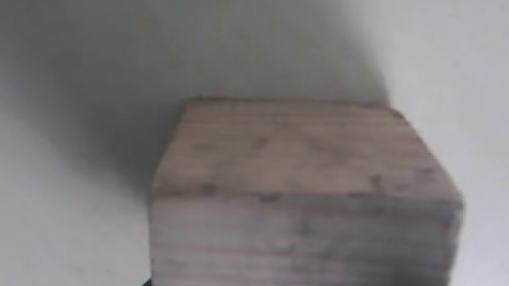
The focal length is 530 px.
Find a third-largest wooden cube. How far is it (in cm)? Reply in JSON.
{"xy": [300, 265], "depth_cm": 8.6}
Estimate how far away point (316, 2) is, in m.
0.119
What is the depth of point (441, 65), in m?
0.128
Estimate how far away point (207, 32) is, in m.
0.121
